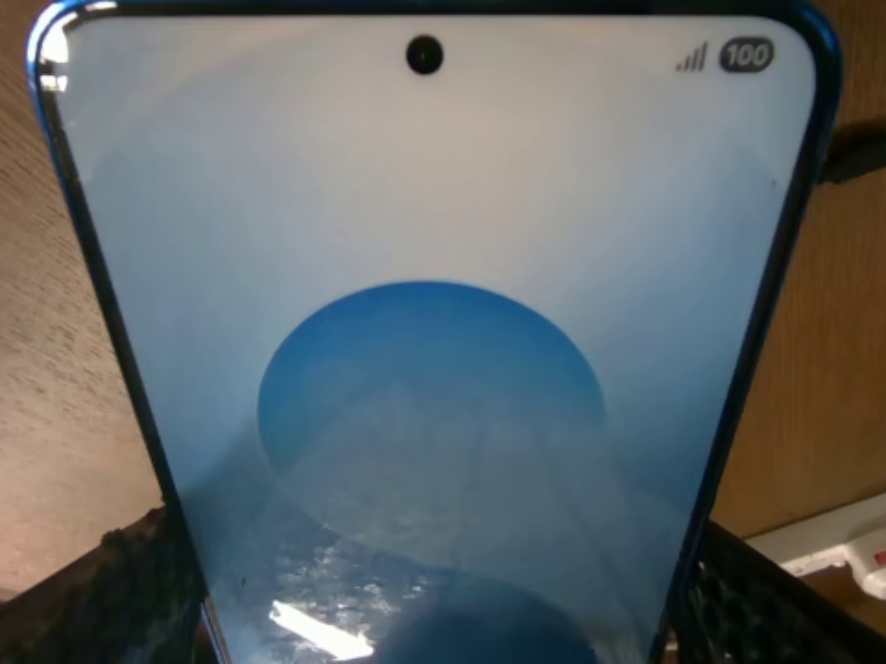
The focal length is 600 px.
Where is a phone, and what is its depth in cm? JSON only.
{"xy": [436, 209], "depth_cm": 6.1}
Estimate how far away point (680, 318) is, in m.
0.07
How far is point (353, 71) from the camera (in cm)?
5.5
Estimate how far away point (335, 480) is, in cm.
7.9
